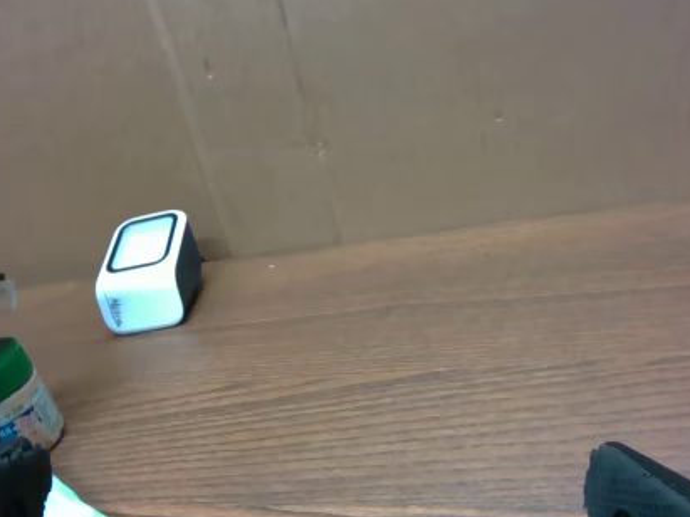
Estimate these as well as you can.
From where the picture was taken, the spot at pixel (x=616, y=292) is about 44.8 cm away.
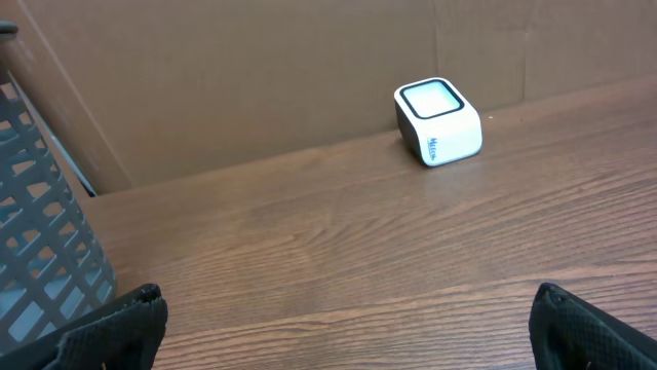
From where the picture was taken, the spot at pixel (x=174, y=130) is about 65.0 cm away.
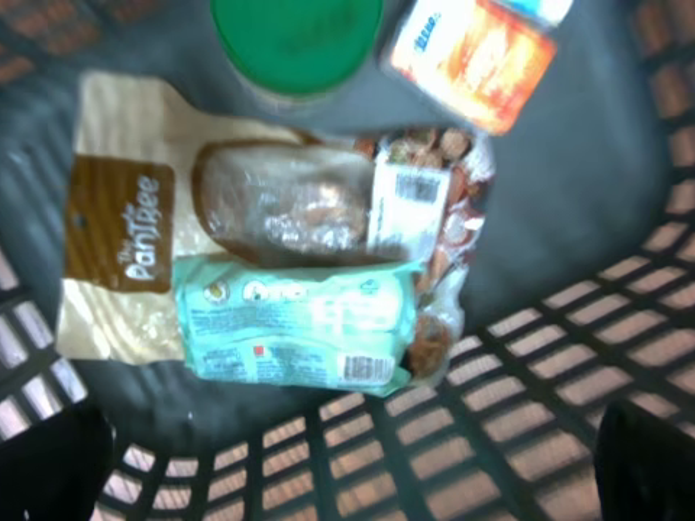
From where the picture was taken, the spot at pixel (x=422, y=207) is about 25.2 cm away.
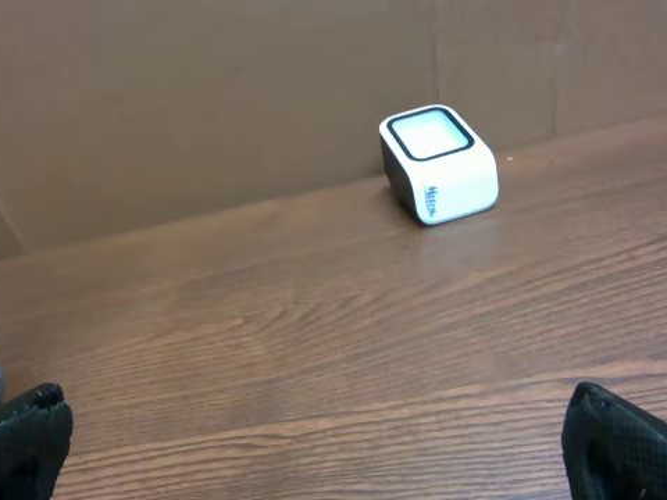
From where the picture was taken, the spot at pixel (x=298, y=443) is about 28.3 cm away.
